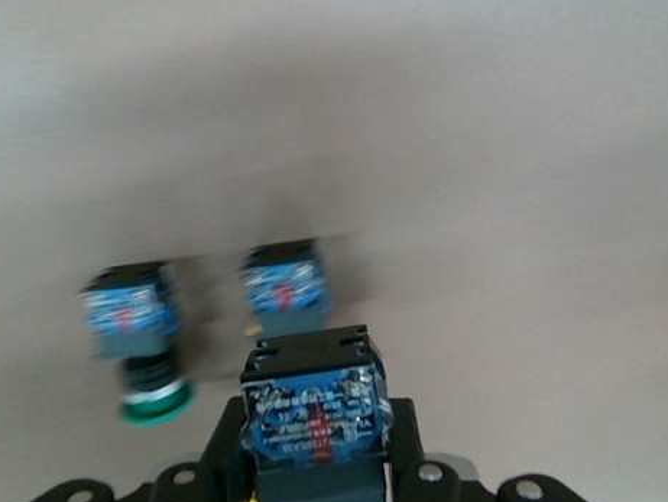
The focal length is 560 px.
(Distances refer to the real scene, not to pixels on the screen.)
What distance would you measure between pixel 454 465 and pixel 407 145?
197mm

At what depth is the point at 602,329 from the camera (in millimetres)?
291

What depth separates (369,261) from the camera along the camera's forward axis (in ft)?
0.937

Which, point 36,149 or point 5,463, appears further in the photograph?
point 5,463

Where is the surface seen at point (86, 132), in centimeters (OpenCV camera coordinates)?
(-11.8, -5.7, 26.9)

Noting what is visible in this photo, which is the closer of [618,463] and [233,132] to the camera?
[233,132]

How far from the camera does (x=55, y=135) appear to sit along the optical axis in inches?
10.64

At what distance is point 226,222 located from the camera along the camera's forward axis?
283 mm

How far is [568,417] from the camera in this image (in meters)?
0.316

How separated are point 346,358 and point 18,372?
269 millimetres

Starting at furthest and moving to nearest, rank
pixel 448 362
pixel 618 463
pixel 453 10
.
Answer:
pixel 618 463
pixel 448 362
pixel 453 10

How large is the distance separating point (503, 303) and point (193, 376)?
0.177 metres

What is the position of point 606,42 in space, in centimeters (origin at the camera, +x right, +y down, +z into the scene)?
(11.9, -9.1, 23.3)

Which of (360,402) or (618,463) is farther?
(618,463)

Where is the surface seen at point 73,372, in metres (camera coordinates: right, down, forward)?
(-0.149, 0.069, 0.329)

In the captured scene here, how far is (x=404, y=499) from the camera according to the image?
10.8 cm

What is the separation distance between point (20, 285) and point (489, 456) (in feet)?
0.922

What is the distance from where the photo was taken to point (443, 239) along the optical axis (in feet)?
0.910

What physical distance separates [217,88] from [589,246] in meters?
0.195

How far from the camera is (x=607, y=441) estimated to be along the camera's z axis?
0.322 m

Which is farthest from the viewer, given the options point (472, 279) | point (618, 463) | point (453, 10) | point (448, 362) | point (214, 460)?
point (618, 463)

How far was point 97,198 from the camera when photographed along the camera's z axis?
11.13 inches

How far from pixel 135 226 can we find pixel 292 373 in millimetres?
181
